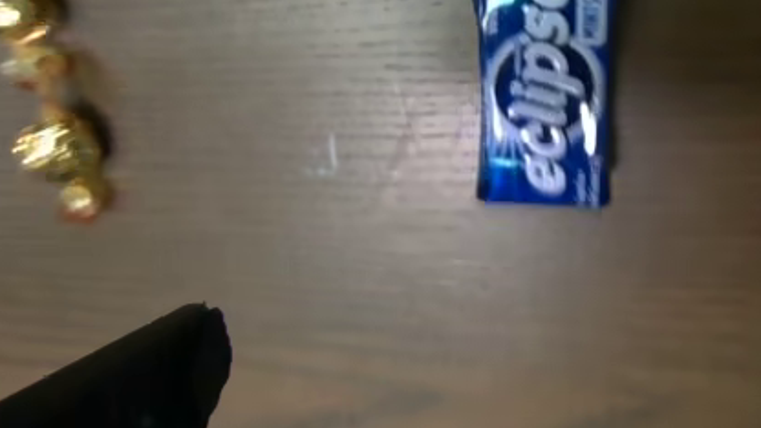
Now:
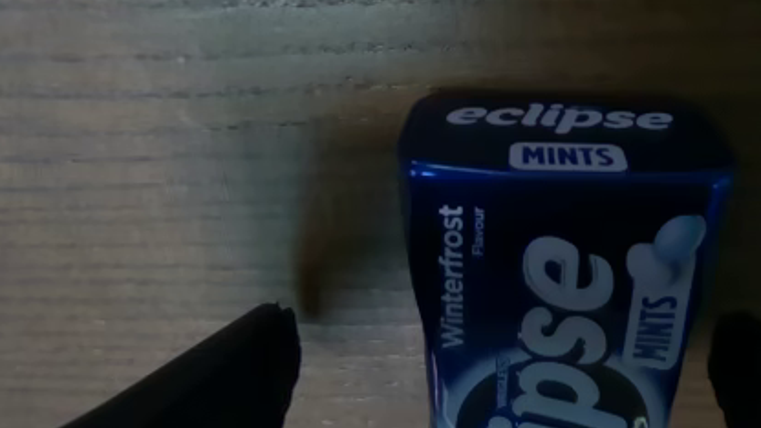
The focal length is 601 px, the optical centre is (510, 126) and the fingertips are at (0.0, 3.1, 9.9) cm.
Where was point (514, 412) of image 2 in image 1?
[524, 78]
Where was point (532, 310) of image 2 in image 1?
[530, 8]
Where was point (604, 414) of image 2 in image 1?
[571, 78]
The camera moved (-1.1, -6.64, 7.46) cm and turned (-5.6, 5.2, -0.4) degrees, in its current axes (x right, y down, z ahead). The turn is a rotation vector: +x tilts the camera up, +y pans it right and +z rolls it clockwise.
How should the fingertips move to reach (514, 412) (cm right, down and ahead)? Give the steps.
Match in image 1: (524, 78)
Lens distortion: small
Corrected for the turn = (524, 78) rotated by (5.6, -5.2, 0.4) degrees = (470, 18)
Shift in y = 18 - 412 = -394 px
Pixels from centre = 18 - 126 = -108 px
Depth = (focal length · move down - pixels from centre · move ahead) / shift = (601 · (-6.64) - (-108) · 7.46) / (-394) = (-3990.64 - (-805.68)) / (-394) = -3184.96 / (-394) = 8.1 cm
Right of the camera = (x - centre x) · depth / focal length = (514 - 510) · 8.1 / 601 = 0.1 cm
Down from the camera = (y - centre y) · depth / focal length = (412 - 126) · 8.1 / 601 = 3.9 cm
Offset = (right, down, depth) - fingertips = (0.1, 3.9, 8.1) - (0.0, 3.1, 9.9) = (0.1, 0.8, -1.8) cm
Between the fingers? yes
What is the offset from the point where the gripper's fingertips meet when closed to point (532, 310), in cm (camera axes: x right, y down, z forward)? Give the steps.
Match in image 1: (530, 8)
Lens distortion: small
Corrected for the turn = (530, 8) rotated by (5.6, -5.2, 0.4) degrees = (476, -55)
Shift in y = -55 - 310 = -365 px
Pixels from centre = -55 - 126 = -181 px
Depth = (focal length · move down - pixels from centre · move ahead) / shift = (601 · (-6.64) - (-181) · 7.46) / (-365) = (-3990.64 - (-1350.26)) / (-365) = -2640.38 / (-365) = 7.2 cm
Right of the camera = (x - centre x) · depth / focal length = (532 - 510) · 7.2 / 601 = 0.3 cm
Down from the camera = (y - centre y) · depth / focal length = (310 - 126) · 7.2 / 601 = 2.2 cm
Offset = (right, down, depth) - fingertips = (0.3, 2.2, 7.2) - (0.0, 3.1, 9.9) = (0.3, -0.9, -2.7) cm
Between the fingers? no
